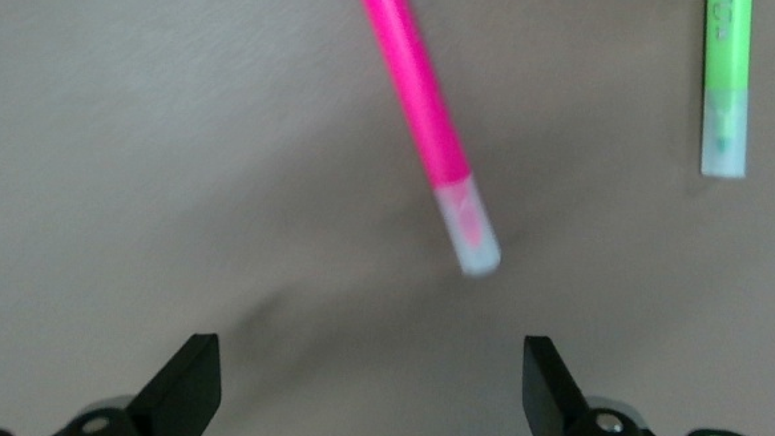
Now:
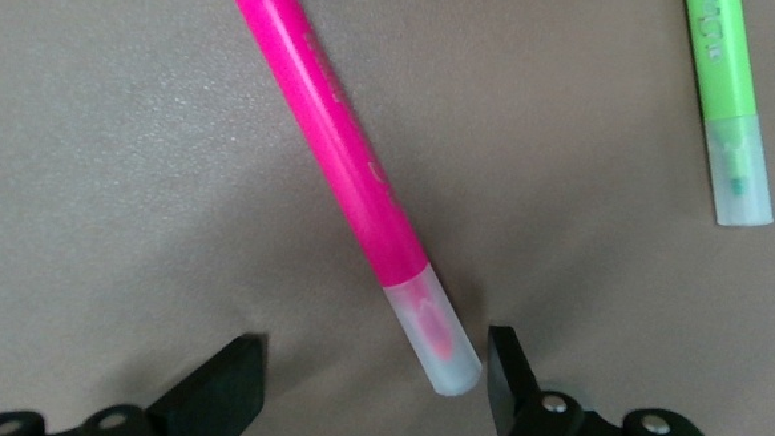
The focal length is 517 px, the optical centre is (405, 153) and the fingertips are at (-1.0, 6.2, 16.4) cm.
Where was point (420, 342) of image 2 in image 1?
[456, 232]
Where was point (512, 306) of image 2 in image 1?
[528, 217]
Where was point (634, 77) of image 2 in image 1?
[653, 47]
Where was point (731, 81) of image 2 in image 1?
[731, 59]
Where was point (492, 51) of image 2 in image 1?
[540, 12]
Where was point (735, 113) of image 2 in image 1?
[730, 86]
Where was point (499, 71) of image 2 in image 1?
[543, 29]
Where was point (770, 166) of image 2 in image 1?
[751, 133]
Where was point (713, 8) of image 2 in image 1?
out of view
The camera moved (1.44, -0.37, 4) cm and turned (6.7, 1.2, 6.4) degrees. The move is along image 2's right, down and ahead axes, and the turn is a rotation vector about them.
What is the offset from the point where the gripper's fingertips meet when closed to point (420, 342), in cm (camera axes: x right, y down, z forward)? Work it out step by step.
Match in image 1: (456, 232)
Lens distortion: small
With the camera's turn undone = (456, 232) rotated by (-6.7, -1.2, -6.4) degrees = (458, 289)
Shift in y = 289 - 342 = -53 px
Pixels from centre = 289 - 153 = 136 px
Depth = (focal length * move down - pixels from centre * move ahead) / shift = (517 * (-0.37) - 136 * 4) / (-53) = (-191.29 - 544) / (-53) = -735.29 / (-53) = 13.9 cm
Right of the camera = (x - centre x) * depth / focal length = (420 - 405) * 13.9 / 517 = 0.4 cm
Down from the camera = (y - centre y) * depth / focal length = (342 - 153) * 13.9 / 517 = 5.1 cm
Offset = (right, down, depth) - fingertips = (0.4, 5.1, 13.9) - (-1.0, 6.2, 16.4) = (1.4, -1.1, -2.5) cm
Is that point where the fingertips would close? maybe
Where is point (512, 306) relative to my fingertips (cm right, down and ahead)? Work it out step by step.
Match in image 1: (528, 217)
Lens distortion: small
With the camera's turn undone = (528, 217) rotated by (-6.7, -1.2, -6.4) degrees = (529, 265)
Shift in y = 265 - 306 = -41 px
Pixels from centre = 265 - 153 = 112 px
Depth = (focal length * move down - pixels from centre * move ahead) / shift = (517 * (-0.37) - 112 * 4) / (-41) = (-191.29 - 448) / (-41) = -639.29 / (-41) = 15.6 cm
Right of the camera = (x - centre x) * depth / focal length = (512 - 405) * 15.6 / 517 = 3.2 cm
Down from the camera = (y - centre y) * depth / focal length = (306 - 153) * 15.6 / 517 = 4.6 cm
Offset = (right, down, depth) - fingertips = (3.2, 4.6, 15.6) - (-1.0, 6.2, 16.4) = (4.2, -1.6, -0.8) cm
Is that point where the fingertips would close? maybe
